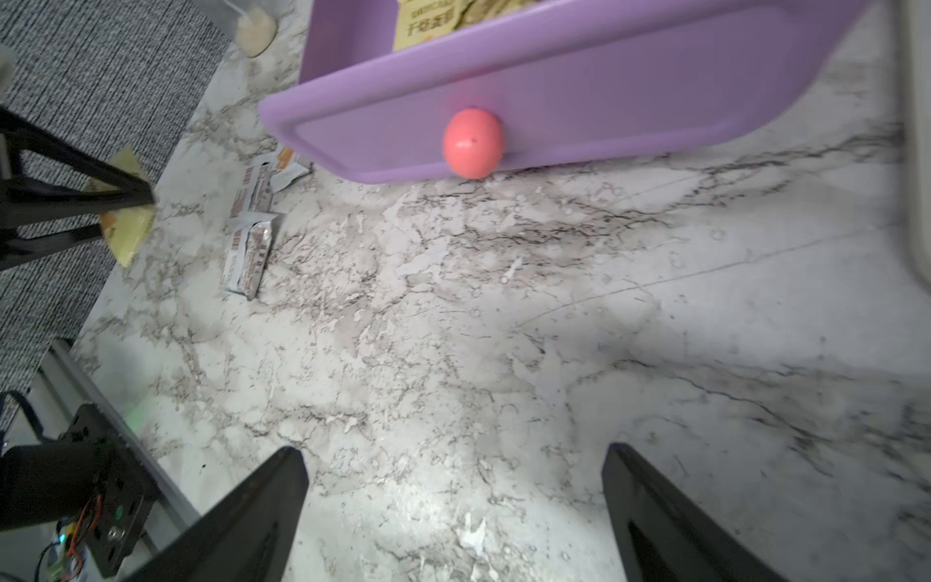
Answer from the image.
If you index the photo as a matrix with rows counted from the top, does the pink round knob sit in a later row than the yellow packet at pixel x=428, y=19?
A) yes
B) no
A)
For the pink round knob and the yellow packet at pixel x=428, y=19 to be equally far from the camera by moving only the yellow packet at pixel x=428, y=19, should the yellow packet at pixel x=428, y=19 go toward the camera or away from the camera?
A) toward the camera
B) away from the camera
A)
Comparing closeness to the camera, which of these claims is a mistake: the pink round knob is nearer or the yellow packet at pixel x=428, y=19 is nearer?
A) the yellow packet is nearer
B) the pink round knob is nearer
A)
